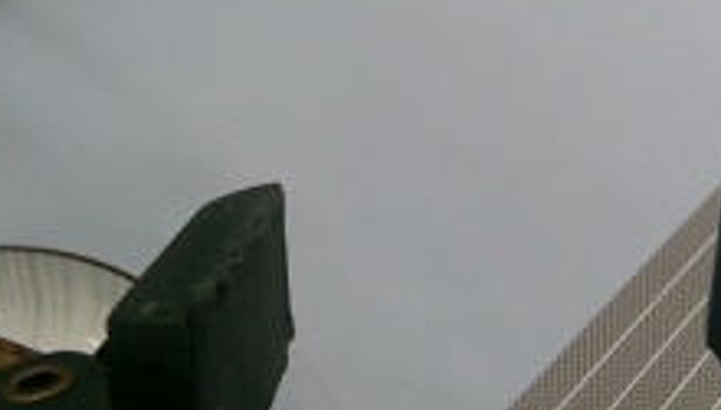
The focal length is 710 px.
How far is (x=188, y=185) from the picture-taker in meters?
0.29

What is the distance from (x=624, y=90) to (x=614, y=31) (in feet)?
0.12

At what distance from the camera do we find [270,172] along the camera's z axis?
298mm

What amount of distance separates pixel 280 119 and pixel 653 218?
0.531 ft

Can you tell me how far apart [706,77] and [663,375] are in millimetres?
152

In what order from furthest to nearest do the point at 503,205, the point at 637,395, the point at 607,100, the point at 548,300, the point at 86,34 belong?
the point at 86,34, the point at 607,100, the point at 503,205, the point at 548,300, the point at 637,395

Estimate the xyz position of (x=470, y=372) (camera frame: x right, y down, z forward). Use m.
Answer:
(0.039, 0.058, 0.247)

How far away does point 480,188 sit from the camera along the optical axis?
28.9cm

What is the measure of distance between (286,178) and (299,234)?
0.03m

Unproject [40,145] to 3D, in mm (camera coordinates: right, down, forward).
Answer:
(-131, -25, 310)

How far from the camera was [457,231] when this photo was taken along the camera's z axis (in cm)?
27.8

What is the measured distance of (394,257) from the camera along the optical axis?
0.27 m

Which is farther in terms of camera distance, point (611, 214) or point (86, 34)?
point (86, 34)

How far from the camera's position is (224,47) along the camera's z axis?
1.107ft

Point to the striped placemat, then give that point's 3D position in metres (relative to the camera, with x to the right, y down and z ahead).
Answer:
(640, 359), at (0.100, 0.055, 0.246)

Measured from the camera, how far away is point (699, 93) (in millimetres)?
311

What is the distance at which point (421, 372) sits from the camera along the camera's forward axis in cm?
24.8

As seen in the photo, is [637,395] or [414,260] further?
[414,260]
